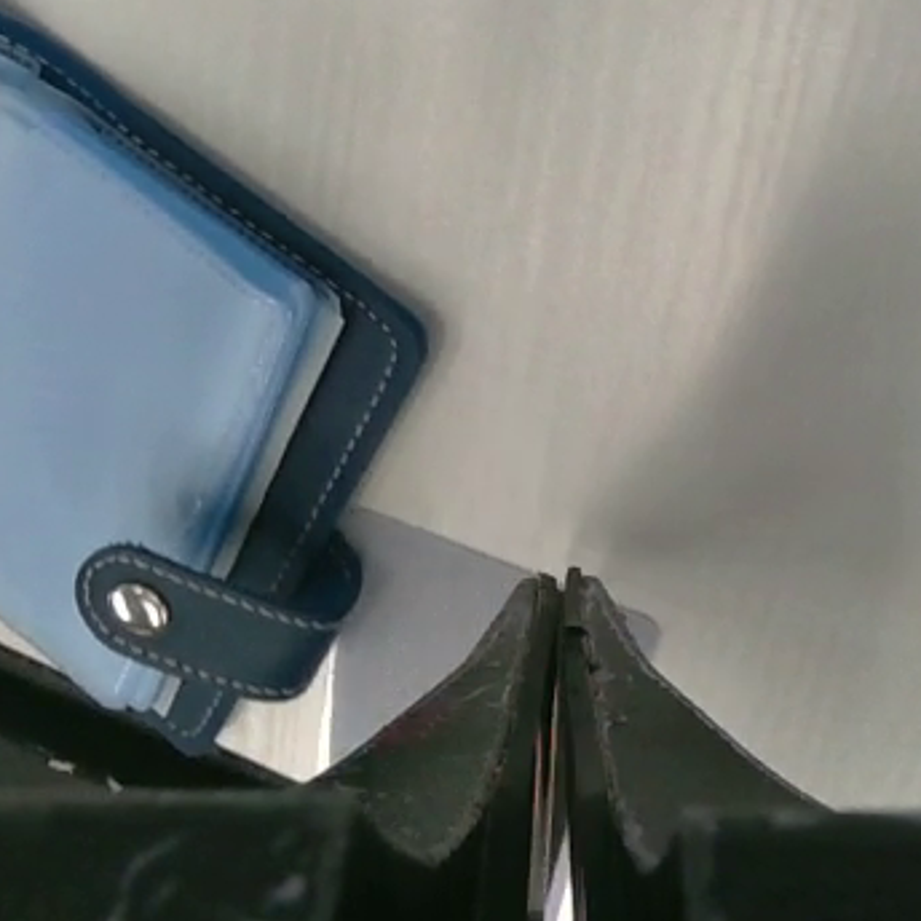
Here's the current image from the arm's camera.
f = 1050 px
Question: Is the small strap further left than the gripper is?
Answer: Yes

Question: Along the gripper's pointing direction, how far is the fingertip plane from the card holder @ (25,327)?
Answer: ~0.041 metres

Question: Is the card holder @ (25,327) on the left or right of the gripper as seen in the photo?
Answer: Left

